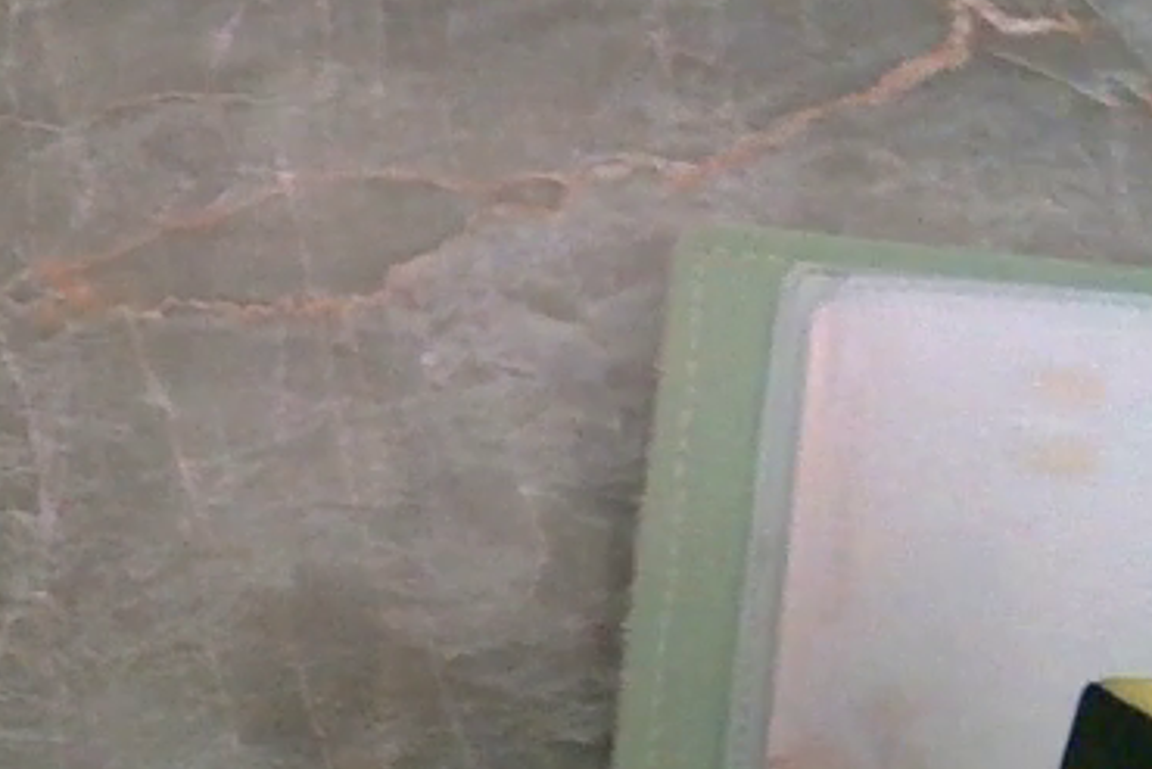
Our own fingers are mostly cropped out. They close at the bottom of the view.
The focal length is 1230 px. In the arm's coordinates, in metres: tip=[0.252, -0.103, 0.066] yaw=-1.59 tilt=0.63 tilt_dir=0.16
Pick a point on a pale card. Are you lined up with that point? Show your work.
Pale card: pixel (1019, 577)
Where the gripper would land if it went straight down: (527, 657)
Error right in the picture ≈ 0.058 m
Error up in the picture ≈ 0.009 m
Picture right, in the arm's axes = (cos(yaw), sin(yaw)) = (cos(-1.59), sin(-1.59)) = (-0.019, -1.000)
Picture up, in the arm's axes = (-sin(yaw), cos(yaw)) = (1.000, -0.019)
Move = error right × picture right + error up × picture up = 0.058 × (-0.019, -1.000) + 0.009 × (1.000, -0.019) = (0.008, -0.058) m
Goal = tip + move = (0.252, -0.103) + (0.008, -0.058) = (0.260, -0.161) m
Length of the move = √(0.008² + (-0.058)²) = 0.059 m
Lined up (within 0.02 m)? 0.059 ≥ 0.02, so no
